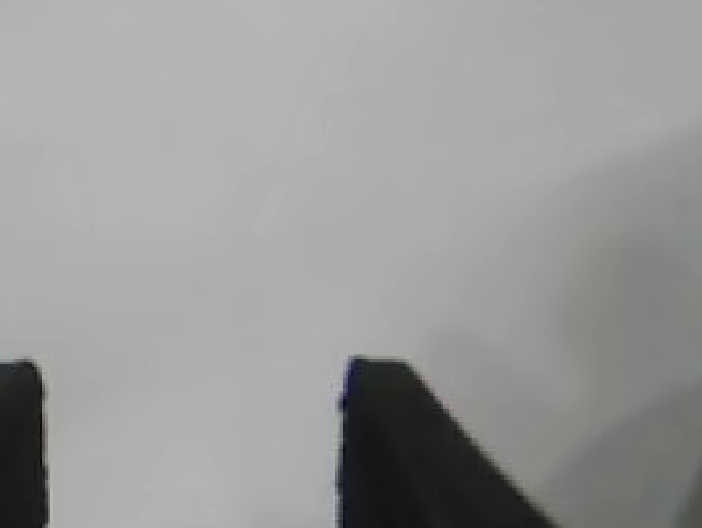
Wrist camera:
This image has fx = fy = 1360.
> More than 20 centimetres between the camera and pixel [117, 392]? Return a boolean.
True
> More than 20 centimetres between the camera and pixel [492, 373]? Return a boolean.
True
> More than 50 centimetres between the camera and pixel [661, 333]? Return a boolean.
False
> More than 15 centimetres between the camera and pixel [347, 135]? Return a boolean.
True
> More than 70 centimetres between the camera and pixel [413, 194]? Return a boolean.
False
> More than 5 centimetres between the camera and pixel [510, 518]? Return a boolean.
True
